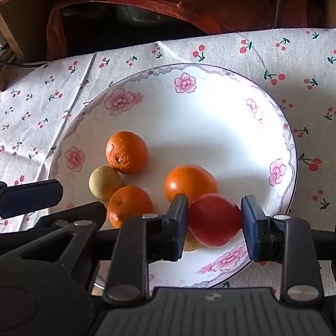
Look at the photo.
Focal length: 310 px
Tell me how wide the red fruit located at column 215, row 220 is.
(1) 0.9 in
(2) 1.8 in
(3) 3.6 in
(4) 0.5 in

1

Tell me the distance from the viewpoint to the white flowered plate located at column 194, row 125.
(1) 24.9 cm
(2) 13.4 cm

1

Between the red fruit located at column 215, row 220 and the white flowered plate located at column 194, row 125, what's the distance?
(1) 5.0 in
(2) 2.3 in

1

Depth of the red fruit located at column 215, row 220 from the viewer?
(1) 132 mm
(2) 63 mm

1

